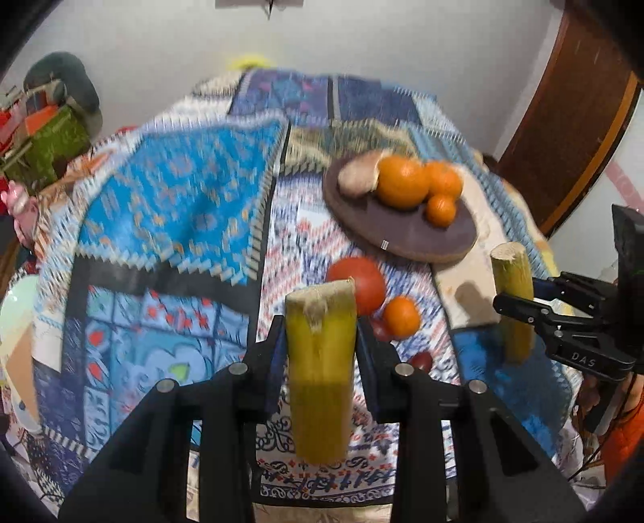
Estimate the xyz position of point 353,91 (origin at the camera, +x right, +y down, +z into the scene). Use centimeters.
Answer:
(7.2, -40.0, 49.0)

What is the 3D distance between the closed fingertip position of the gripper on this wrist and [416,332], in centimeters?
9.1

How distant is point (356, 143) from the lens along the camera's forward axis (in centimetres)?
38.0

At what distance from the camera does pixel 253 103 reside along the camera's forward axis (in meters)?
0.365

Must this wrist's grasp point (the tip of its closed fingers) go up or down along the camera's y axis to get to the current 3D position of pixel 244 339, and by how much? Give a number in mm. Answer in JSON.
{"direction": "down", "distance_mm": 24}

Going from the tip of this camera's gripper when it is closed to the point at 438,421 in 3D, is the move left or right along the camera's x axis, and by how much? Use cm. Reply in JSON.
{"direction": "right", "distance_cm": 3.2}

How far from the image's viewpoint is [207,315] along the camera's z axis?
165mm

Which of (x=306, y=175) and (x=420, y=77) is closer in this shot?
(x=306, y=175)

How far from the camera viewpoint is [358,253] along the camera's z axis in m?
0.235

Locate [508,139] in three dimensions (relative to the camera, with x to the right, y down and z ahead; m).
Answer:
(1.655, -1.070, 1.545)

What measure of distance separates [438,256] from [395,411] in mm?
188

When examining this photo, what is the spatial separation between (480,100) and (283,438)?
6.905 ft

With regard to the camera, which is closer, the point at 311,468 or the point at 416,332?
the point at 311,468

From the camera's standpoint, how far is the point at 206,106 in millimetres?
352

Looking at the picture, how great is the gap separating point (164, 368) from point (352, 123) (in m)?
0.470

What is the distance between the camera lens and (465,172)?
0.371 meters

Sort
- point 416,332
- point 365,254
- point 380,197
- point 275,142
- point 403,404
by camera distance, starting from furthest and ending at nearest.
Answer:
point 275,142 > point 380,197 > point 365,254 > point 416,332 > point 403,404

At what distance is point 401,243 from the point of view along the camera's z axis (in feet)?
0.755

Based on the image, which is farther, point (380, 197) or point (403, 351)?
point (380, 197)

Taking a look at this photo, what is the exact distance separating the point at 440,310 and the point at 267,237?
17.6cm

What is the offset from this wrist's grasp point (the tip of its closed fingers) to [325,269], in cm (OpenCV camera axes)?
(0.2, -2.6, 8.8)

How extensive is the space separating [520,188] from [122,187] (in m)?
2.382

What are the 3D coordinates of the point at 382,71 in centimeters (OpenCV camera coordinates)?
(34.1, -107.1, 107.6)

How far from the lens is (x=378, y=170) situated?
253 millimetres

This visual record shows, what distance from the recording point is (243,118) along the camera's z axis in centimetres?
35.0

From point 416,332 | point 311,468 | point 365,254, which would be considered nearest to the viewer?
point 311,468

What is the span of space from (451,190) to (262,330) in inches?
10.31
